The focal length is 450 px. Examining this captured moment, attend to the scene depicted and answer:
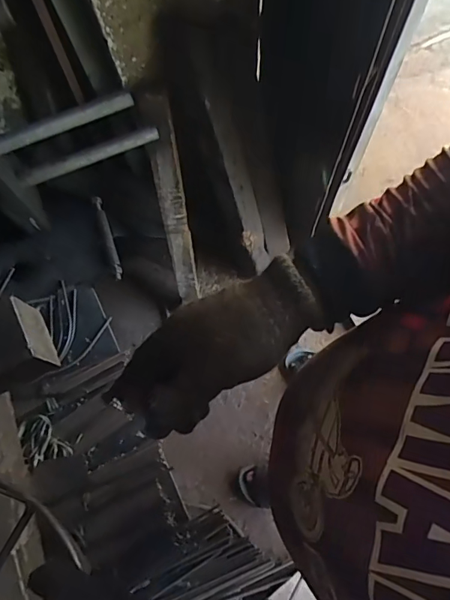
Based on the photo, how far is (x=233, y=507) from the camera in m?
1.20

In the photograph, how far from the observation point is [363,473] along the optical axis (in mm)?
248

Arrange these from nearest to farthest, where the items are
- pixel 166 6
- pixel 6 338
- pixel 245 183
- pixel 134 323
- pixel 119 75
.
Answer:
pixel 6 338
pixel 166 6
pixel 119 75
pixel 245 183
pixel 134 323

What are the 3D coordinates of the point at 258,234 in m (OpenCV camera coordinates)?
(0.091, -0.175, 1.210)

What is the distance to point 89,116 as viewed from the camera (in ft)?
2.24

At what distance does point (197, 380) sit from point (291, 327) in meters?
0.07

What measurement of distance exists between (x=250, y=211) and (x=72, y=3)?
56.3cm

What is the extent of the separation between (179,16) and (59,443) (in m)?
0.81

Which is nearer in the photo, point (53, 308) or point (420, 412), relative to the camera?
point (420, 412)

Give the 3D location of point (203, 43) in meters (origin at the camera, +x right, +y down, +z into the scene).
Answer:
(-0.040, -0.486, 0.855)

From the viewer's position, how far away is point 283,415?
355 mm

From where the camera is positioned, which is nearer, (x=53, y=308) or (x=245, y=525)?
(x=53, y=308)

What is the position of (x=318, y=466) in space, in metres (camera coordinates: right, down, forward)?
(0.059, 0.105, 0.283)

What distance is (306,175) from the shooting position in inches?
45.34

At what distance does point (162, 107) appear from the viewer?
2.977ft

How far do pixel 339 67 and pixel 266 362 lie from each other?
0.73 m

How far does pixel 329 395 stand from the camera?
0.983ft

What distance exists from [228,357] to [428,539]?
0.508 ft

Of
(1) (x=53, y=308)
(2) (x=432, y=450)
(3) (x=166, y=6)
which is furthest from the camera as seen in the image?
(1) (x=53, y=308)

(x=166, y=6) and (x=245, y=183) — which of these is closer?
(x=166, y=6)

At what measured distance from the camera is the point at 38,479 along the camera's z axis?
819 millimetres

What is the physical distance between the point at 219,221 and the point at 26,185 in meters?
0.67

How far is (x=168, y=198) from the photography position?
41.34 inches
